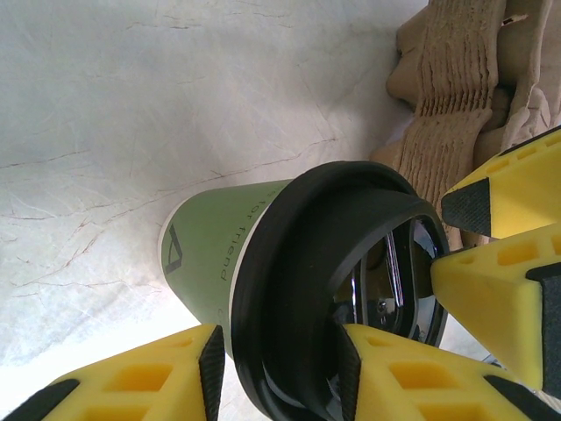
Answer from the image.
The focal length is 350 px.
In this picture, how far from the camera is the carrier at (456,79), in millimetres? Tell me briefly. Close to 221 millimeters.
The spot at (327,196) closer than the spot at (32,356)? Yes
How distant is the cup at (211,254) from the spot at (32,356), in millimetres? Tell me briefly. Looks like 105 millimeters.
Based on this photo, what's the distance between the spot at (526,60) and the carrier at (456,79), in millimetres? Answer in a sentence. I get 38 millimeters.
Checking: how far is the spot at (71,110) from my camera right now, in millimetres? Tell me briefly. 151 millimeters, roughly.
